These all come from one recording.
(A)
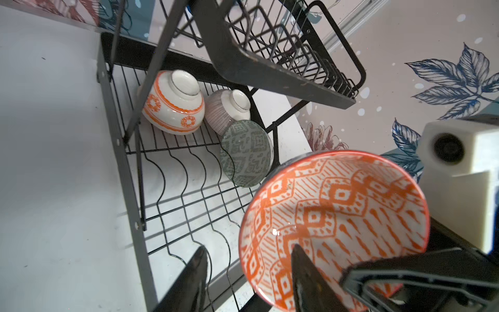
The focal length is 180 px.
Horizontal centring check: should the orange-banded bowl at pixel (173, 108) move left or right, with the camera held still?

right

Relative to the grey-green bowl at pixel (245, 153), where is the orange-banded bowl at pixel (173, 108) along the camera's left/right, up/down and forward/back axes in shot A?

left: 11.0 centimeters / up: 6.6 centimeters / back: 6.6 centimeters

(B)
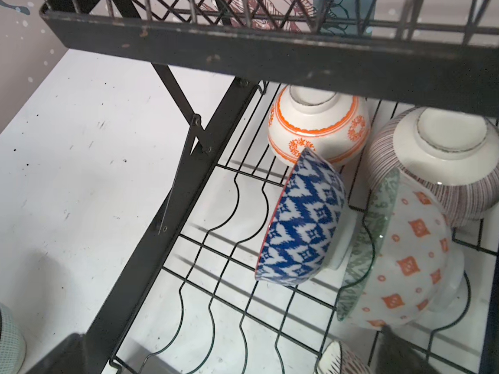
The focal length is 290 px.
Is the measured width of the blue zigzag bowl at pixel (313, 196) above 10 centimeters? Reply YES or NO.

NO

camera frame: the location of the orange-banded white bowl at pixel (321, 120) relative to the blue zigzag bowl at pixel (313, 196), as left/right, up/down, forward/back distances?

right: 2.9 centimeters / up: 6.5 centimeters / forward: 7.6 centimeters

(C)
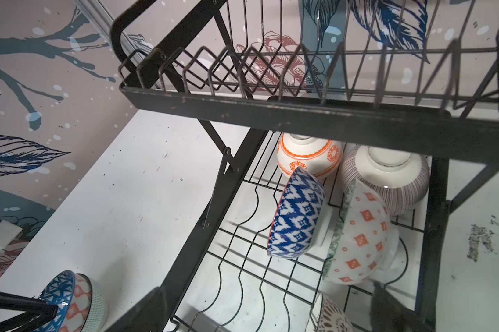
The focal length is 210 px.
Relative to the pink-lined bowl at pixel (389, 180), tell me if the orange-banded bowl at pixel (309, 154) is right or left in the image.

left

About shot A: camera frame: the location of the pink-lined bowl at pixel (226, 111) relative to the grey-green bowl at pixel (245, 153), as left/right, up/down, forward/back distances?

left: 3.7 centimeters / up: 7.9 centimeters / forward: 0.8 centimeters

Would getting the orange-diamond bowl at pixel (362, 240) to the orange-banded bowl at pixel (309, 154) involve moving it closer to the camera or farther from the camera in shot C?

farther

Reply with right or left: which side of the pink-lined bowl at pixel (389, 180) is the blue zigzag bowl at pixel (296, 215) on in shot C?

left

